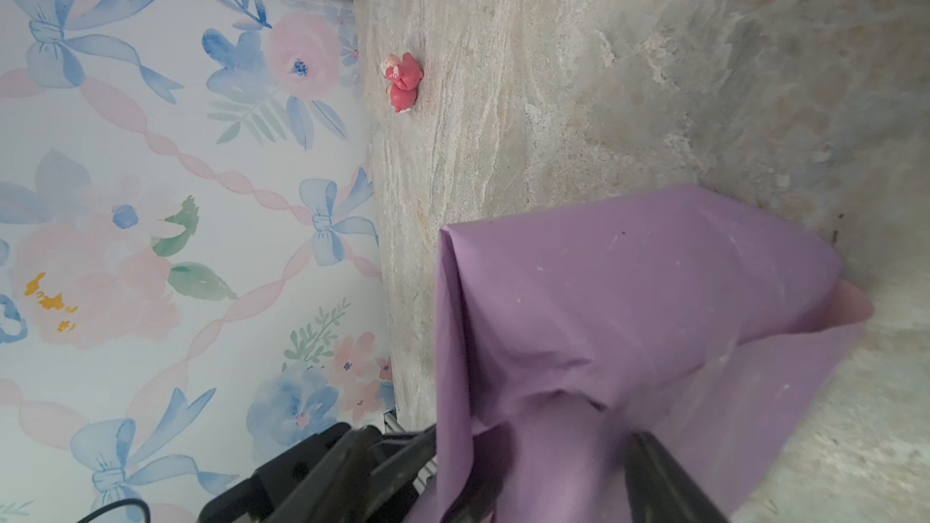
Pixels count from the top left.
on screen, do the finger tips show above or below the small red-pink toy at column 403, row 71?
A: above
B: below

B

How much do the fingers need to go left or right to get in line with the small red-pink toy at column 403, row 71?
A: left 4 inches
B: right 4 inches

A

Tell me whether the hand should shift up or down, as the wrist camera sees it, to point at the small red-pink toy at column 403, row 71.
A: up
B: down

A

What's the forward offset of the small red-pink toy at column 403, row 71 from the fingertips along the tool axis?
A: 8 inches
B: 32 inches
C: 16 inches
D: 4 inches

C

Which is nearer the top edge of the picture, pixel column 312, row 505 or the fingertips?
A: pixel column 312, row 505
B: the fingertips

B

